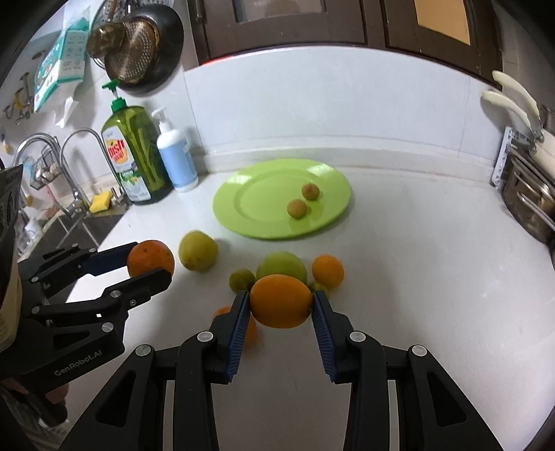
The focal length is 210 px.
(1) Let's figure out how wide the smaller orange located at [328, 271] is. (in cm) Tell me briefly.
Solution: 3.5 centimetres
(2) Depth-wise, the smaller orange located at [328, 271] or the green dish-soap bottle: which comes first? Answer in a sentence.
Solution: It's the smaller orange.
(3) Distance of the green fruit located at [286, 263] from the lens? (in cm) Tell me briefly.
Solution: Somewhere near 19.4 centimetres.
